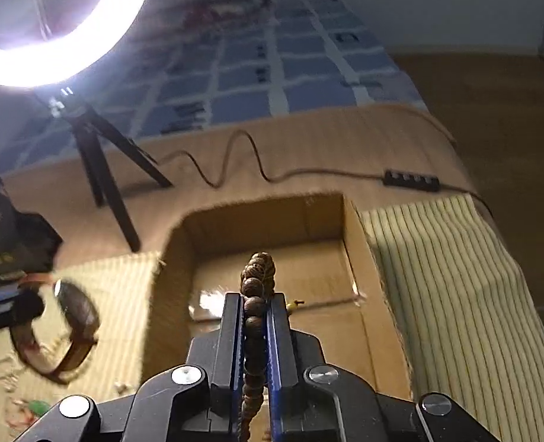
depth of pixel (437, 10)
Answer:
134.5 cm.
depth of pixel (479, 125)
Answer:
105.2 cm.
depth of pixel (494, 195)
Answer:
83.1 cm.
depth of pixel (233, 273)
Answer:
35.8 cm.
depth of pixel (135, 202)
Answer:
48.2 cm.
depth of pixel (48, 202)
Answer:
52.3 cm.
